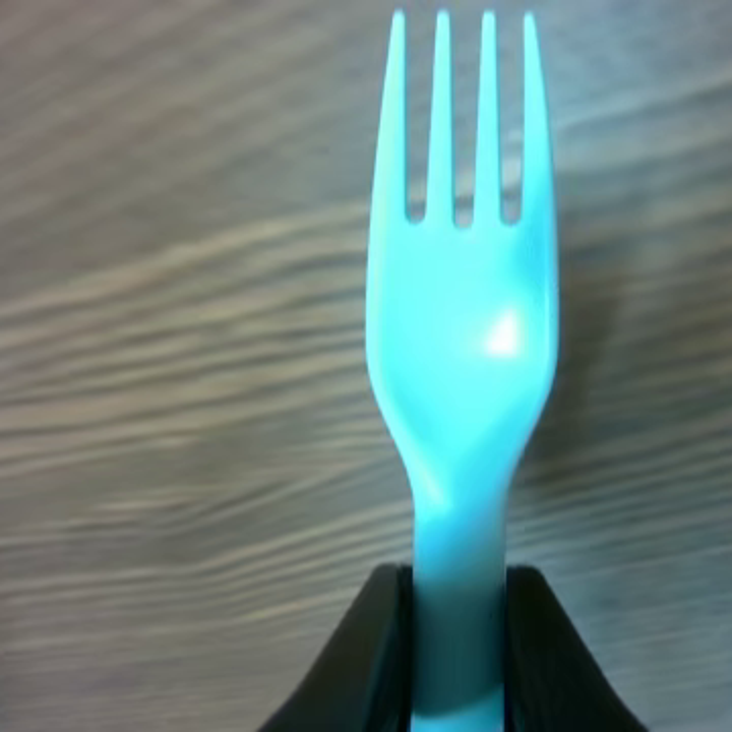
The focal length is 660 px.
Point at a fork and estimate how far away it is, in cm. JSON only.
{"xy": [462, 283], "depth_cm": 9.6}
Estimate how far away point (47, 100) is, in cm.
18.3
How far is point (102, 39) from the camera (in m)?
0.176
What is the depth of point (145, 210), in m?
0.184
